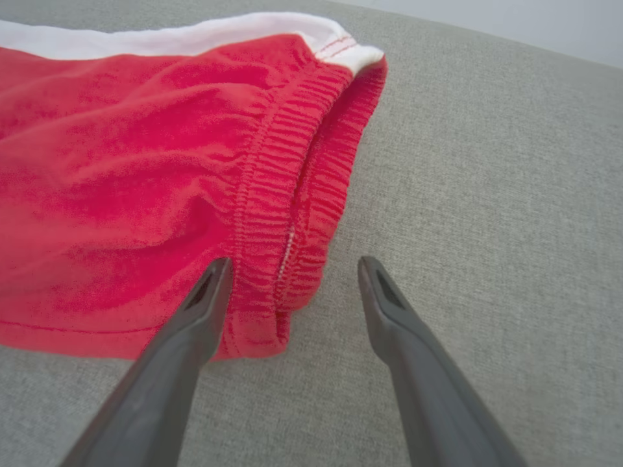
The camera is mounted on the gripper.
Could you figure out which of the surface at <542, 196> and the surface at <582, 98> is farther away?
the surface at <582, 98>
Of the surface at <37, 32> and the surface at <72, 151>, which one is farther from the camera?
the surface at <37, 32>
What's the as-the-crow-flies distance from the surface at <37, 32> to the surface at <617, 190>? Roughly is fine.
13 inches
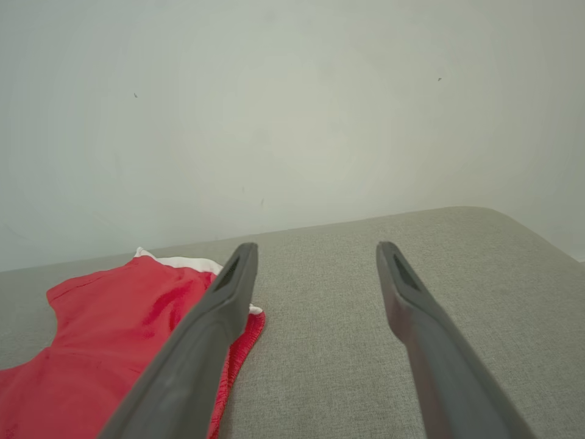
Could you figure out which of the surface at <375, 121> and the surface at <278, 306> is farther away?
the surface at <375, 121>
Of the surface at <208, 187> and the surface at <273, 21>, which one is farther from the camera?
the surface at <208, 187>
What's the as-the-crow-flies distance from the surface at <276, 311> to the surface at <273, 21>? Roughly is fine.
18 inches
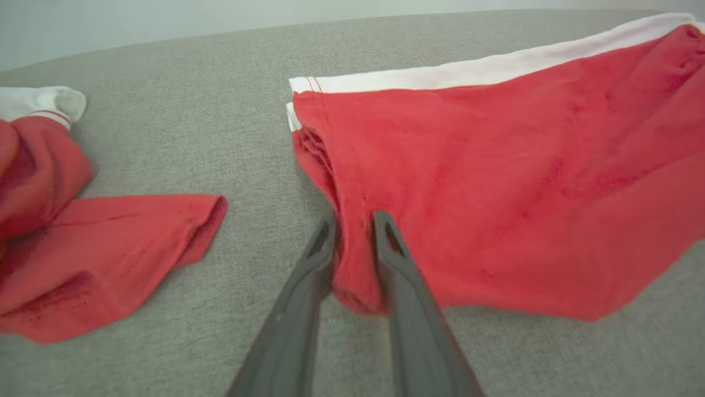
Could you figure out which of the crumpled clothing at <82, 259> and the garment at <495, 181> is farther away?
the garment
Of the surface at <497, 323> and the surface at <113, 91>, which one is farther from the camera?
the surface at <113, 91>
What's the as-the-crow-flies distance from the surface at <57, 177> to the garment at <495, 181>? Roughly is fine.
8 inches
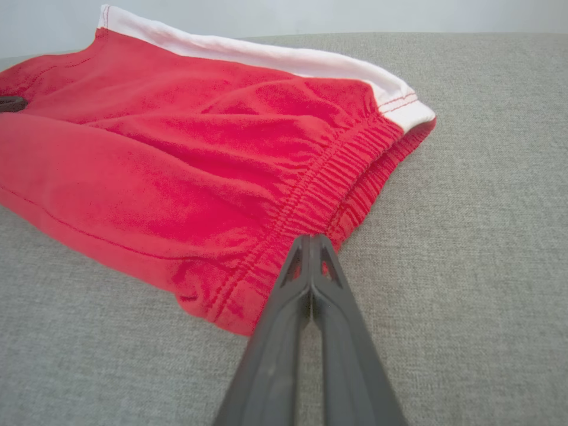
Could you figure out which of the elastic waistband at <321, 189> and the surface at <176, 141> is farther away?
the surface at <176, 141>
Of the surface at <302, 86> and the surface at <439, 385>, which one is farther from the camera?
the surface at <302, 86>
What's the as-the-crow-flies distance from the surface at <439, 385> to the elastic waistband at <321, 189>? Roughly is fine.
3 inches
